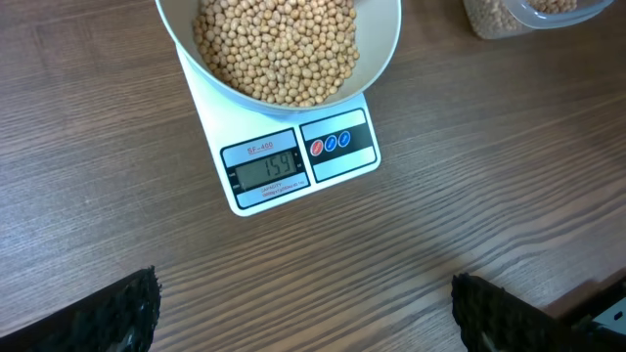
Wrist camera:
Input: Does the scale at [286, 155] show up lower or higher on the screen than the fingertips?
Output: higher
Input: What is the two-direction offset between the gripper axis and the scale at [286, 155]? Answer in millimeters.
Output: left 25 millimeters, down 37 millimeters
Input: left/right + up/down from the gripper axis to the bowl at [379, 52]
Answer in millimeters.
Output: right 49 millimeters, up 51 millimeters
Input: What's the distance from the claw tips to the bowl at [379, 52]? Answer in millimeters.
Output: 200 millimeters
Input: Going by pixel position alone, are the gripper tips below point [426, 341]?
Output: no
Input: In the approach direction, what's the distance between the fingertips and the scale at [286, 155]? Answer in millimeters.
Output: 194 millimeters
